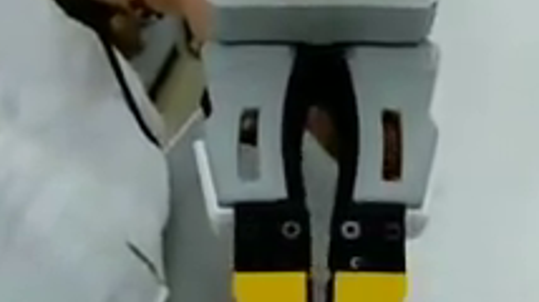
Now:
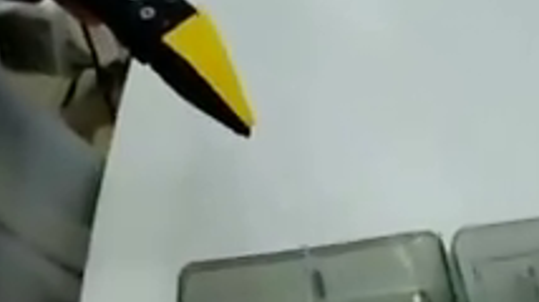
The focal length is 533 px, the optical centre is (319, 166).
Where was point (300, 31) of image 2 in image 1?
out of view
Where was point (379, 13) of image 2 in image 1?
out of view
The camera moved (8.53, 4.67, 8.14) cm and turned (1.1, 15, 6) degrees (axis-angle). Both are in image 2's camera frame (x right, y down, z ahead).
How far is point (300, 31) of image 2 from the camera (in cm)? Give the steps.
Same point in image 1: out of view, so can't triangulate
Depth: about 41.9 cm
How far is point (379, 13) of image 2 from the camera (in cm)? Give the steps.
Same point in image 1: out of view, so can't triangulate
Depth: about 41.9 cm
